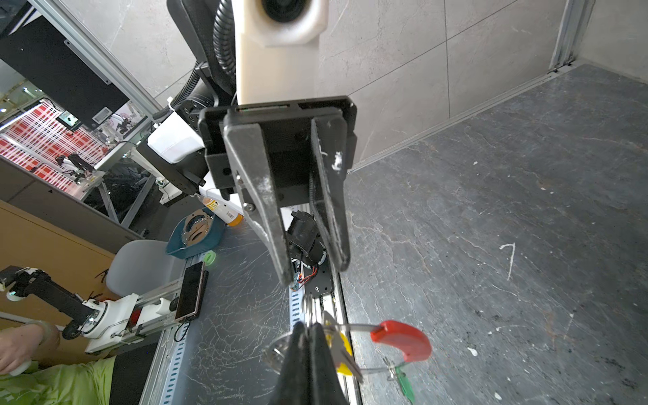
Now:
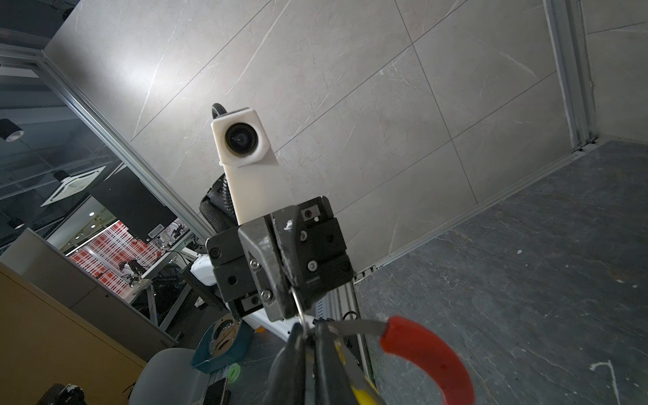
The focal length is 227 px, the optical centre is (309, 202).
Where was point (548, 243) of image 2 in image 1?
[500, 157]
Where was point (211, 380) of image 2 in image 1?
[187, 264]
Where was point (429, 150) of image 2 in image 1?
[421, 51]
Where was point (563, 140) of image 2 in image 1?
[545, 59]
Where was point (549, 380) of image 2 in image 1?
[469, 255]
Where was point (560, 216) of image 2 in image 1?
[517, 134]
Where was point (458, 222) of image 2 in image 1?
[429, 134]
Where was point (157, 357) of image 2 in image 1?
[126, 248]
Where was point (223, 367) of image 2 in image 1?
[198, 253]
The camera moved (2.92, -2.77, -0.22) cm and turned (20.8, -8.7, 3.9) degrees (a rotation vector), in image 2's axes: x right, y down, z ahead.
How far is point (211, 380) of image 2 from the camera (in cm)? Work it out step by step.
Match in image 1: (187, 264)
Lens distortion: small, but non-square pixels can throw off triangulation
Estimated depth ≈ 75.7 cm
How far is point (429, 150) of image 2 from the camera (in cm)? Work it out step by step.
Match in image 1: (421, 51)
Lens distortion: small, but non-square pixels can throw off triangulation
Estimated depth ≈ 63.1 cm
